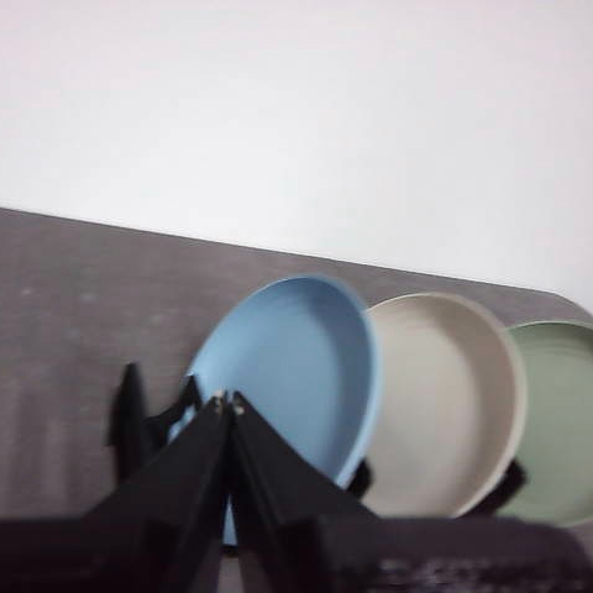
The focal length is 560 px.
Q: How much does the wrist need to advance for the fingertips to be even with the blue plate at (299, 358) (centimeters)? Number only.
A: 27.8
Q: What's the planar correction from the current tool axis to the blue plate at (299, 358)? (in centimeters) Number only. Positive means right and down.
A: 5.6, 12.7
